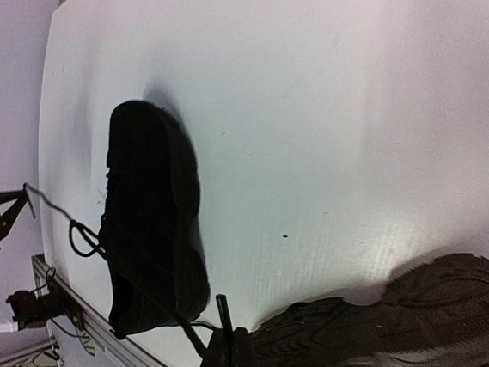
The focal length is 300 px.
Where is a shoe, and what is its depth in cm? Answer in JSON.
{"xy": [153, 197], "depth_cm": 30.4}
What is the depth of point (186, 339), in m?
0.384
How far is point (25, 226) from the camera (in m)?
0.683
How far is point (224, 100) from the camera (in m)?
0.304
